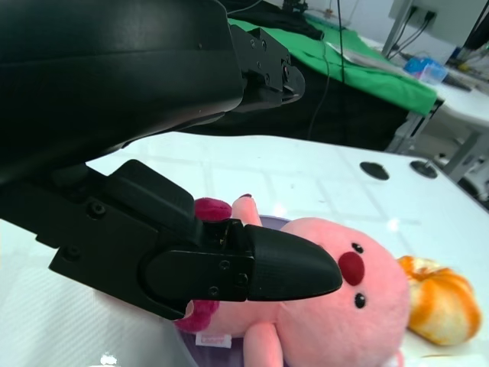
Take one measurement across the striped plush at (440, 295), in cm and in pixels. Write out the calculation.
Real size ≈ 9.0 cm
Edge pixels: (435, 262), (449, 345)
Size in pixels = √((449 - 435)² + (345 - 262)²) = 84 px
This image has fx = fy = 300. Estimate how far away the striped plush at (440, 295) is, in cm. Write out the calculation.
Depth = focal length × real size / size in pixels = 300 × 9.0 / 84 = 32.1 cm
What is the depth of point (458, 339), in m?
0.293
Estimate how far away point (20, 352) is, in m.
0.208
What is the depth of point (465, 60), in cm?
212.7
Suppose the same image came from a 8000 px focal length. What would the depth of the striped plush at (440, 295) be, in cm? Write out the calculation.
Depth = focal length × real size / size in pixels = 8000 × 9.0 / 84 = 857.1 cm
